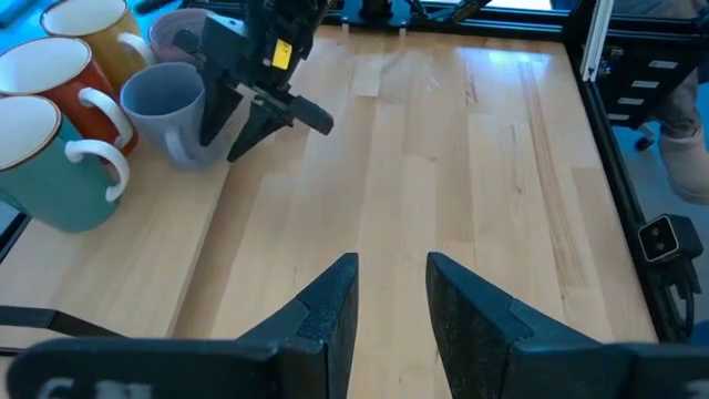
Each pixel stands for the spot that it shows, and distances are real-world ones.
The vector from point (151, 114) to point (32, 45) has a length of 14cm.
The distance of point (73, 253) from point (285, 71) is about 30cm.
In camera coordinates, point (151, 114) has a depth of 40cm.
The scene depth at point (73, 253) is 38cm.
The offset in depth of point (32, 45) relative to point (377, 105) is -19cm.
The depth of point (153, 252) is 38cm.
